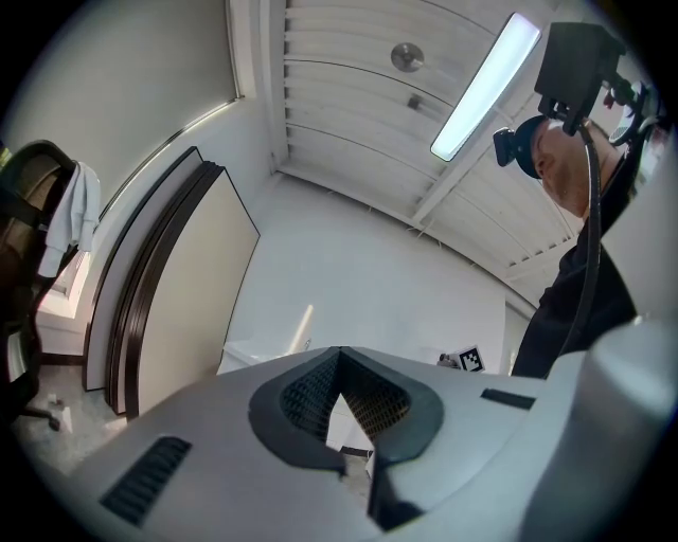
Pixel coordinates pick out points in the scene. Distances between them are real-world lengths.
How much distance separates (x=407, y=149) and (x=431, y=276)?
1530 mm

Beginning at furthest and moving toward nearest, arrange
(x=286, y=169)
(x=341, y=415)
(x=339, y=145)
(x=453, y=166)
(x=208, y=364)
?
(x=286, y=169)
(x=339, y=145)
(x=453, y=166)
(x=208, y=364)
(x=341, y=415)

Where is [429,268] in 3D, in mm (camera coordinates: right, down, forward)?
(1187, -21, 1949)

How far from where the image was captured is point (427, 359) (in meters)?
1.22

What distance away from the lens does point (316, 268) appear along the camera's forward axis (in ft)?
5.61

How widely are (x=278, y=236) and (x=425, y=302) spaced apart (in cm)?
191.5

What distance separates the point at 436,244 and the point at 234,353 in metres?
2.63

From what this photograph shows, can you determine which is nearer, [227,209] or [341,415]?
[341,415]

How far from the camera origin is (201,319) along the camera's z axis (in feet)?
3.11

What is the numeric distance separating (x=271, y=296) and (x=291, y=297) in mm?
207

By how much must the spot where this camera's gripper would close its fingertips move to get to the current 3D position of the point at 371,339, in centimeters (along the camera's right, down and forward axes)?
(31.5, 66.0, 143.5)

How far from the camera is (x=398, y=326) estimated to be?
162.9cm

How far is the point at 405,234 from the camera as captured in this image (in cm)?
206.7

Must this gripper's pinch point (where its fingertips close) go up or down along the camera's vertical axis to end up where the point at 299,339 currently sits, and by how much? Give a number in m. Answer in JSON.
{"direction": "down", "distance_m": 0.613}

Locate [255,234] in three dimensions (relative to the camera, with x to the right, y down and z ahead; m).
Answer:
(-0.916, -0.388, 1.604)

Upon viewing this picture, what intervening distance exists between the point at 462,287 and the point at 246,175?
10.356ft

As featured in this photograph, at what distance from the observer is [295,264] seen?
1.69m

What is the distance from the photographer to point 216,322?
1.14 meters

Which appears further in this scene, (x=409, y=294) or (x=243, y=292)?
(x=409, y=294)

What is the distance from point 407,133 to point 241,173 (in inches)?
69.71

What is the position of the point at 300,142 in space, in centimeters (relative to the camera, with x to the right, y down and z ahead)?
(-50.1, -162.8, 168.2)

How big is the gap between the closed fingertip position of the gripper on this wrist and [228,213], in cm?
138.5

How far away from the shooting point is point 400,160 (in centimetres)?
147.2

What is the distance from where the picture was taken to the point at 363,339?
1.53 metres

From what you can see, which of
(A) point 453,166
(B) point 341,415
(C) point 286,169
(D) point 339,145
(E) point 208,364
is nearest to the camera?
(B) point 341,415

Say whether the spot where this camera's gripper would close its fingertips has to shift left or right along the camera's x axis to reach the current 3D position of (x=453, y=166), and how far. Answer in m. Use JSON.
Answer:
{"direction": "right", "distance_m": 1.065}
